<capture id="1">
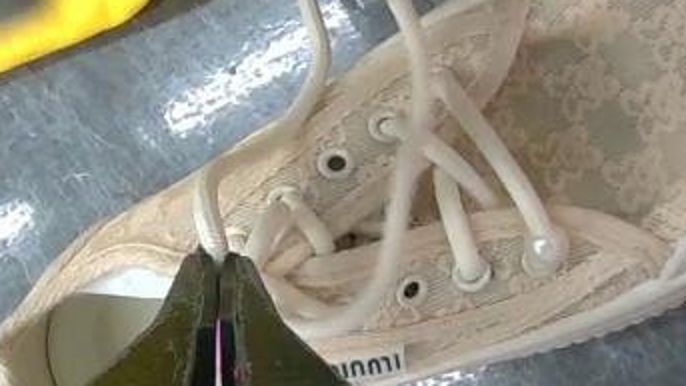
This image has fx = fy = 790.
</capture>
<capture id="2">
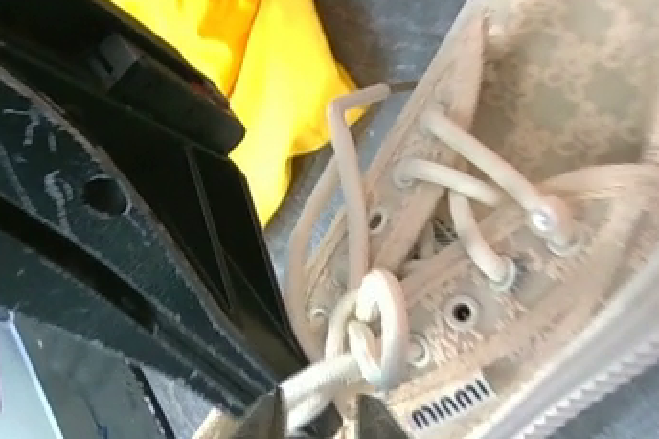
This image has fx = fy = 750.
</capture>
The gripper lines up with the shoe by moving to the right.
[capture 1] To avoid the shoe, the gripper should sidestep left.
